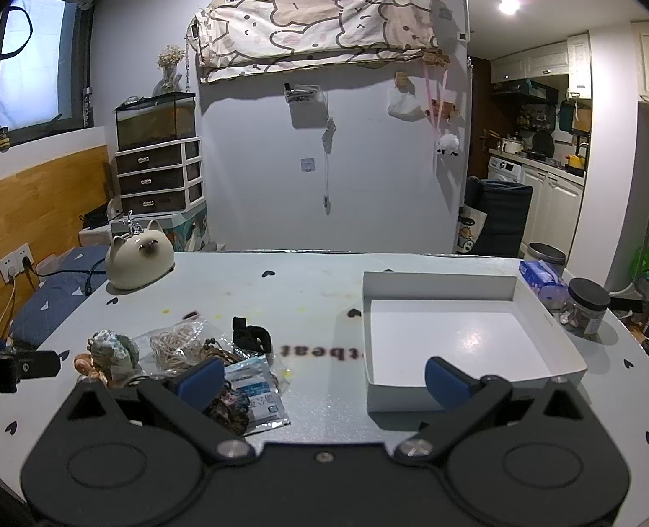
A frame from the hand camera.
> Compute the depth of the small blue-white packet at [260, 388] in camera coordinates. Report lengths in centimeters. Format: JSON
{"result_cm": 35.3}
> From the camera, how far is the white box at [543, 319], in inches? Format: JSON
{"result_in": 17.0}
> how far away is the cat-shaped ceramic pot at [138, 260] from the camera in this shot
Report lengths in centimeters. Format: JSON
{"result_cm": 58.9}
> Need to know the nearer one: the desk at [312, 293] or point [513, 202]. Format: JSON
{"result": "desk at [312, 293]"}
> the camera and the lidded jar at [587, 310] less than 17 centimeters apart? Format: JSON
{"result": false}
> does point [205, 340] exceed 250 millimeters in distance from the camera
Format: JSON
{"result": true}
